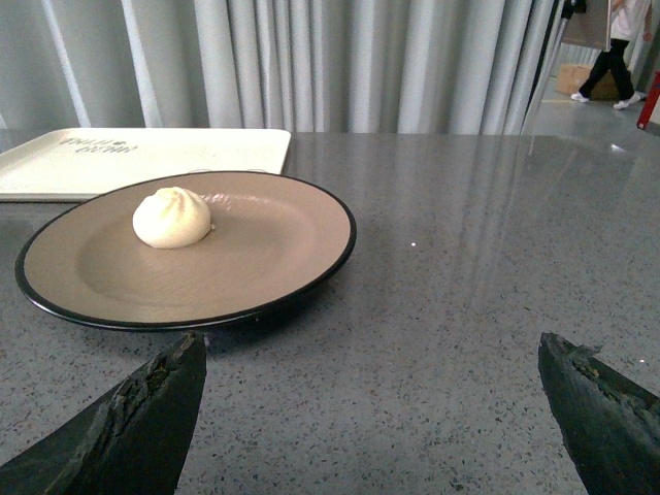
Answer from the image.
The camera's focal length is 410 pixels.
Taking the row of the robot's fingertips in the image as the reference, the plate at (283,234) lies above it.
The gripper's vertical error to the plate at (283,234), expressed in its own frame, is 8.5 centimetres down.
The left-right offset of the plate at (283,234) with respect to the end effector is 4.7 centimetres left.
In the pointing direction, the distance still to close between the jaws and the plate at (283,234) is 22.0 centimetres.
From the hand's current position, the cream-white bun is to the left.
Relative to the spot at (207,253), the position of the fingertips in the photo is lower.
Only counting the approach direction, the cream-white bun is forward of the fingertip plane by 20.0 centimetres.
